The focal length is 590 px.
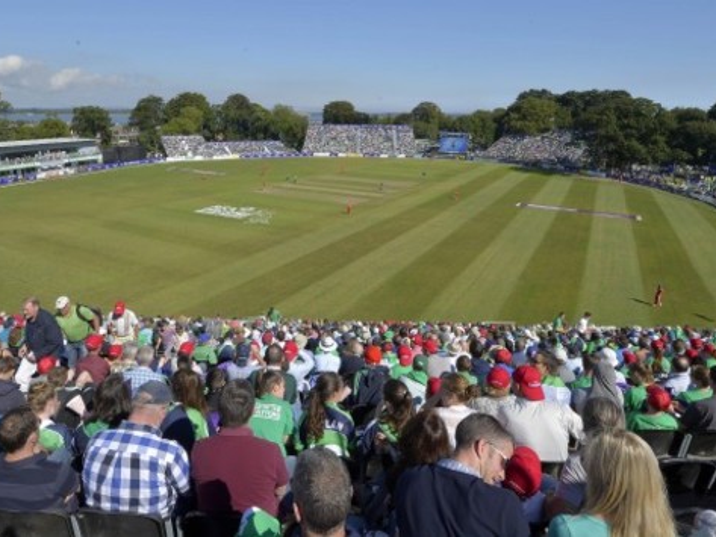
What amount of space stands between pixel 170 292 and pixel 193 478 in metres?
26.4

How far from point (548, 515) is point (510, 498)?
3.90 ft

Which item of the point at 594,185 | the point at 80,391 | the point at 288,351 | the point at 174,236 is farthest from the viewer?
the point at 594,185

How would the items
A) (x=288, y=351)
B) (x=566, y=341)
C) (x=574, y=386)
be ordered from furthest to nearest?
(x=566, y=341)
(x=288, y=351)
(x=574, y=386)

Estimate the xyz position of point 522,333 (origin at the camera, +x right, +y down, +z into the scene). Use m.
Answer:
(5.53, 2.20, 20.43)

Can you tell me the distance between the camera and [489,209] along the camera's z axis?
55868 millimetres

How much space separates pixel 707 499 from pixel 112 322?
14.4 meters

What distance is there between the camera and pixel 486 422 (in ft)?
14.1

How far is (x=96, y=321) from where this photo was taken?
12.0 m

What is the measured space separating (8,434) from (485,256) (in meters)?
35.6

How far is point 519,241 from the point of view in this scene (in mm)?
42851

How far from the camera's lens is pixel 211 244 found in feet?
131

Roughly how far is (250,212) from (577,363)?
133 feet

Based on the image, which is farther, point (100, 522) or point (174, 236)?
point (174, 236)

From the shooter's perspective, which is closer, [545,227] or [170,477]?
[170,477]

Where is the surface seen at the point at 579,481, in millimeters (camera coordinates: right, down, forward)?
(1804, 1751, 4999)

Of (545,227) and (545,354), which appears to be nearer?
(545,354)

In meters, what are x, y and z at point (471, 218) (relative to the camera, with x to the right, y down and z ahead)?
(9.56, -4.24, 51.09)

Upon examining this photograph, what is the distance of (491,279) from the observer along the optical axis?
33584mm

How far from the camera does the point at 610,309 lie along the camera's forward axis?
29.6 metres

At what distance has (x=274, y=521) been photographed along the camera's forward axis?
13.9 ft

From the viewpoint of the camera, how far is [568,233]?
4588cm

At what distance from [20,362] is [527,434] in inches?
353
